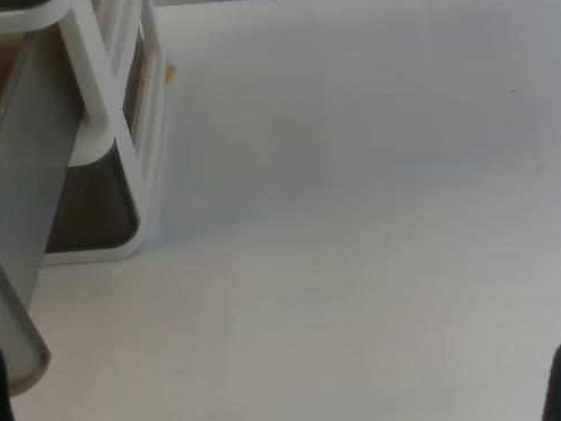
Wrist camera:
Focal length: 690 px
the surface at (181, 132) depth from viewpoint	52.9 centimeters
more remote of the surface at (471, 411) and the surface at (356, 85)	The surface at (356, 85)
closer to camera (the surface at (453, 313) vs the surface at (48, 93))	The surface at (48, 93)
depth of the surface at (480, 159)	50.7 centimeters
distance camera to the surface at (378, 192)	49.0 centimeters
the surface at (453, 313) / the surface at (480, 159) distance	13.1 centimeters
